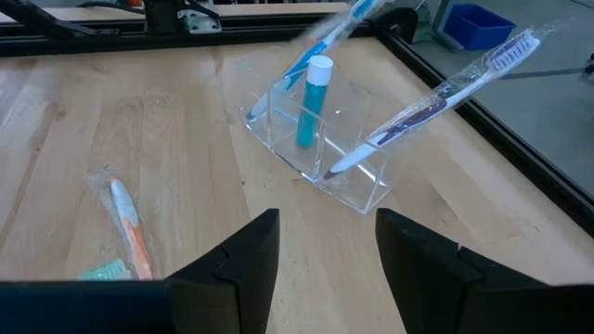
> i want the white cap at (320, 65) where the holder at (347, 121) is. how far left/right, up/down and forward/back in camera terms? Measure in inches. Use signs: + is left and down and forward.
-2, 1, 4
> Going from the blue-and-white toothbrush at (521, 54) to the holder at (347, 121), what are the camera-frame left/right, up/down and forward/back distances? Measure in inches. Positive means left and down and forward.
2, 0, 8
